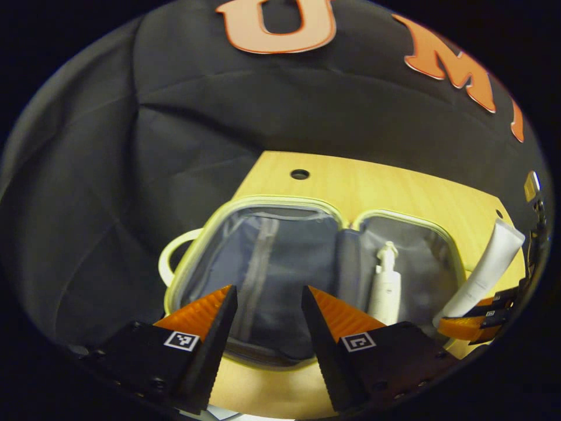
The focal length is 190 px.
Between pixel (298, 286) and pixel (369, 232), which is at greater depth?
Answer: The more distant is pixel (369, 232).
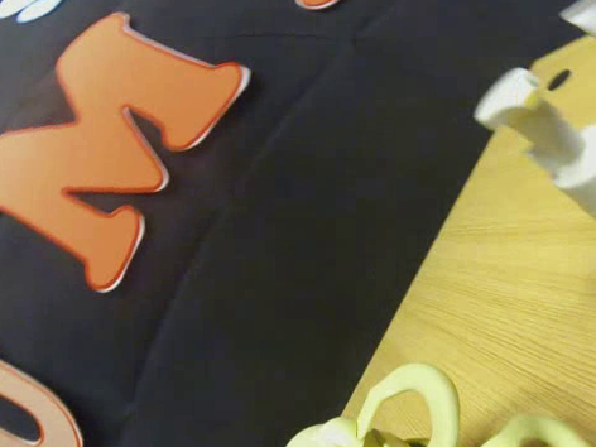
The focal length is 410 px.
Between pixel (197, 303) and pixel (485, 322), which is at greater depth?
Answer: The more distant is pixel (197, 303).
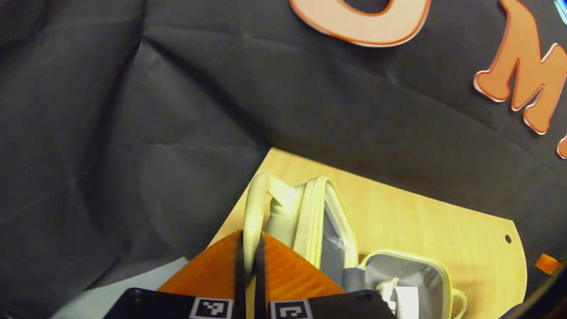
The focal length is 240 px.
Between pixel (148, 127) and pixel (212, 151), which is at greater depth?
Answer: The more distant is pixel (212, 151).
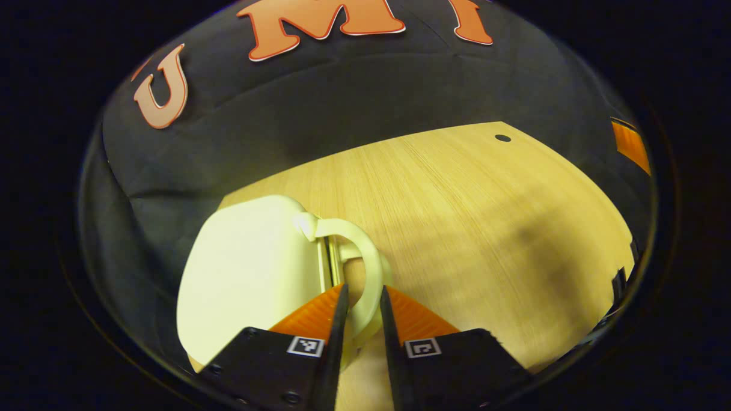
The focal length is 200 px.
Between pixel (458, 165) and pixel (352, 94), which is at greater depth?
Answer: The more distant is pixel (458, 165).
